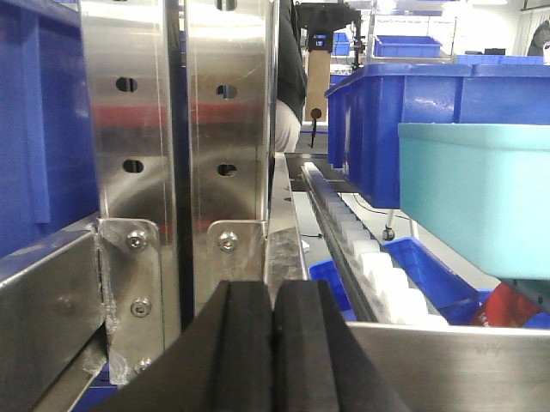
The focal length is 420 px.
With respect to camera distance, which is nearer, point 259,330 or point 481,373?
point 259,330

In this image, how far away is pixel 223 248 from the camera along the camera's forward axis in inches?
11.25

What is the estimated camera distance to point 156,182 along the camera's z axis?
25.1 cm

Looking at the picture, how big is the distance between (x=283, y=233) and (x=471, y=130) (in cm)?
15.3

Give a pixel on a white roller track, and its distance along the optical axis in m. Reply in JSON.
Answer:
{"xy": [369, 257], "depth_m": 0.394}

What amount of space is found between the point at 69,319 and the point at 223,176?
135 millimetres

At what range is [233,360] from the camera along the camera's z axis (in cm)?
8.1

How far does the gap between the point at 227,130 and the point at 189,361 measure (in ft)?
0.63

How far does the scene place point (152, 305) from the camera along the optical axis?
0.907 feet

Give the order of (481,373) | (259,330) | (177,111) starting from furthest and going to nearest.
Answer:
(177,111) > (481,373) > (259,330)

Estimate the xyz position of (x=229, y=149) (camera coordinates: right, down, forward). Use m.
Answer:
(-0.022, -0.023, 0.264)

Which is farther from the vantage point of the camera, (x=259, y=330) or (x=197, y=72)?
(x=197, y=72)

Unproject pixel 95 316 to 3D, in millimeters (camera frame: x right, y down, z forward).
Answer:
(-117, 89, 295)

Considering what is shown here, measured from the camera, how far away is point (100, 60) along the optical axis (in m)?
0.25

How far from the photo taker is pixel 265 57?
0.858 ft

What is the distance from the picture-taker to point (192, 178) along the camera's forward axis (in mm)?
266

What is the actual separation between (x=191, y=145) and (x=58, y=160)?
0.12 meters

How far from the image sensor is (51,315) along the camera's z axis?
0.843ft
